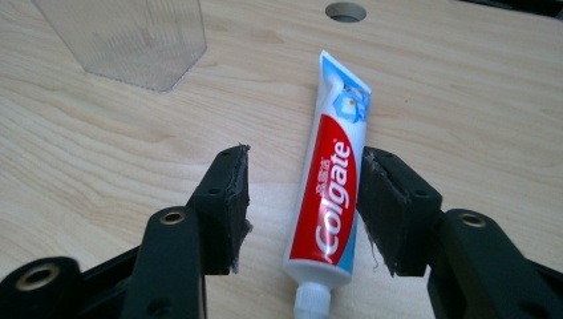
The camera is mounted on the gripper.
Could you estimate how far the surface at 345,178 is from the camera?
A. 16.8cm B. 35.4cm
A

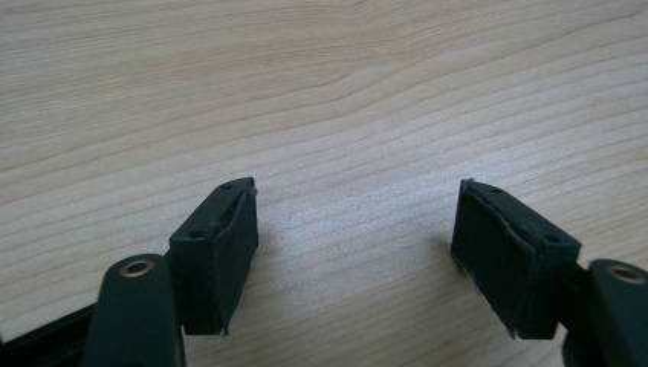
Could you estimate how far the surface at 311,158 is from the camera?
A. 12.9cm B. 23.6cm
A

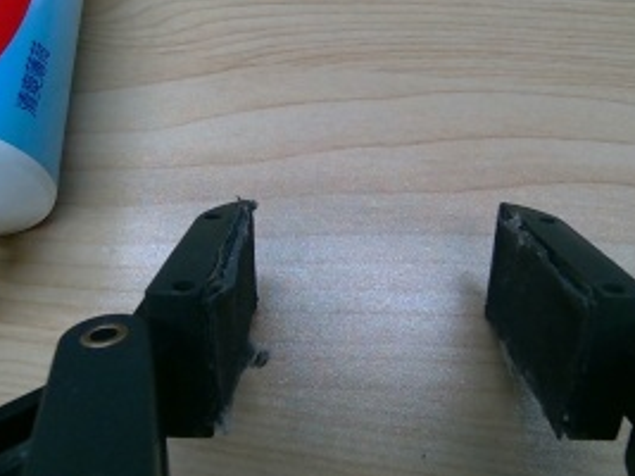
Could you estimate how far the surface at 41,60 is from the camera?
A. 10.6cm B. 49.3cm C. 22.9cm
A

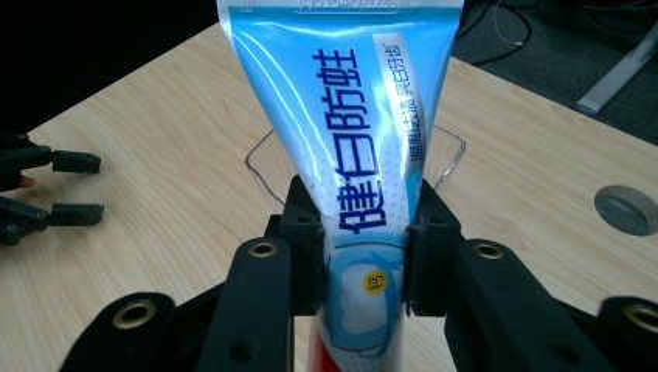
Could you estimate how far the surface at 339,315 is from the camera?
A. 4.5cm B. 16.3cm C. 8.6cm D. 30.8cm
C

